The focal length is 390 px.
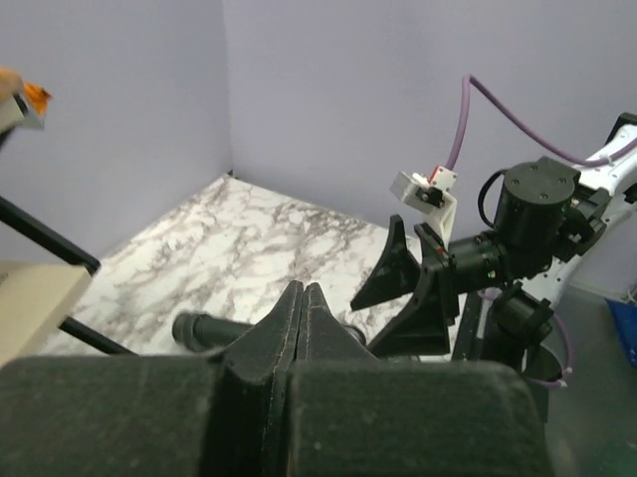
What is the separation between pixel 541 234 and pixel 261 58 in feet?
2.594

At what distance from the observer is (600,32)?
62.7 cm

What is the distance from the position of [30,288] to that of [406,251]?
423mm

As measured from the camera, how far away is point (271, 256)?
854 mm

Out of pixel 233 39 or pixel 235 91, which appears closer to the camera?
pixel 233 39

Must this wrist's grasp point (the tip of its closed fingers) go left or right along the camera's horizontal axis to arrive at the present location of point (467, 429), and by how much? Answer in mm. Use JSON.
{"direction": "right", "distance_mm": 18}

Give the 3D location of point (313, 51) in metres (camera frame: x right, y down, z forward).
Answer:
(-0.018, -0.424, 0.854)

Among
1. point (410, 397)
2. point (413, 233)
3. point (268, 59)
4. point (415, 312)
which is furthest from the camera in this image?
point (413, 233)

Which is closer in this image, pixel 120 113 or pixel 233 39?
pixel 120 113

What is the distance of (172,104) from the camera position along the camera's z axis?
850mm

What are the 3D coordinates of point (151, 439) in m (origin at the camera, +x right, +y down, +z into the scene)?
(-0.013, 0.015, 0.030)

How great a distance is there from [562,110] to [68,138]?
0.884 m

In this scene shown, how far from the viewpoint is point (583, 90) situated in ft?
2.228

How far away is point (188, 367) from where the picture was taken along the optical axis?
34 millimetres

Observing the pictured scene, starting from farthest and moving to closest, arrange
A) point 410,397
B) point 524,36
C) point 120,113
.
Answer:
point 120,113
point 524,36
point 410,397

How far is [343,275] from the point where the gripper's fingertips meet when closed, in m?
0.680

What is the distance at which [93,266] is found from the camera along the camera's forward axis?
47.3 centimetres

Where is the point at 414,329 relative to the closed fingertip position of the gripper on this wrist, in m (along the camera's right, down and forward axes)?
(0.096, 0.064, 0.224)

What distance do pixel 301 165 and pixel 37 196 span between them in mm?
590

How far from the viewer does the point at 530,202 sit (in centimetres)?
32.7

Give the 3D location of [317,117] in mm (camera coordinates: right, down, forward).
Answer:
(-10, -304, 941)

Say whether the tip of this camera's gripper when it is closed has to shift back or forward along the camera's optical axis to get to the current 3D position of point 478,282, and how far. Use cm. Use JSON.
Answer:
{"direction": "forward", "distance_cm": 23.9}

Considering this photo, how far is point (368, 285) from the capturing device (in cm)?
46.0

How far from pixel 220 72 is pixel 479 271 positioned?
0.833 metres

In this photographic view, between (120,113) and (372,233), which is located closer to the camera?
(120,113)

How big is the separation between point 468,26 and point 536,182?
500mm

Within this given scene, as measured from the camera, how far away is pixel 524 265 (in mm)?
387
